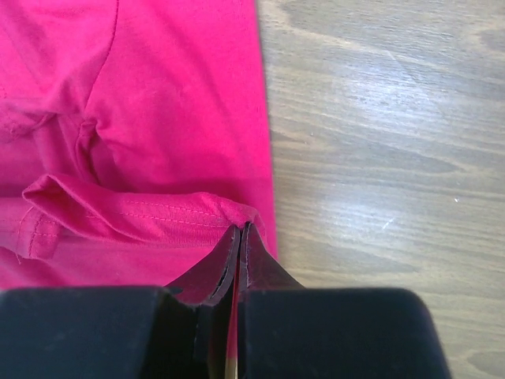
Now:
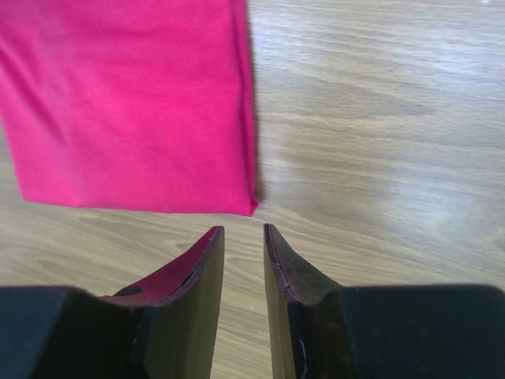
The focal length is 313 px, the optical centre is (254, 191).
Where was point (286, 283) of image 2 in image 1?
on the gripper
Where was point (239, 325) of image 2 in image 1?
out of view
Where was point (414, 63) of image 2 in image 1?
[406, 236]
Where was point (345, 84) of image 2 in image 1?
[351, 249]
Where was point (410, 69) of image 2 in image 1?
[403, 240]
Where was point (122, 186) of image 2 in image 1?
hidden
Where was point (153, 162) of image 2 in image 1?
hidden
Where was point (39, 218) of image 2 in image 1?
hidden
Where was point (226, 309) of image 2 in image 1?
out of view
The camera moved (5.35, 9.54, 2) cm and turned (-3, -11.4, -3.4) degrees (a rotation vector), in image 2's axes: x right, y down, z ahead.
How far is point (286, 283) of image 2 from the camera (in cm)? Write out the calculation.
Same point in image 1: it moves with the camera, so can't triangulate
Depth by eye ~ 7.8 cm
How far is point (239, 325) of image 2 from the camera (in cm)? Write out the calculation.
Same point in image 1: out of view, so can't triangulate
Depth by eye ~ 26.9 cm
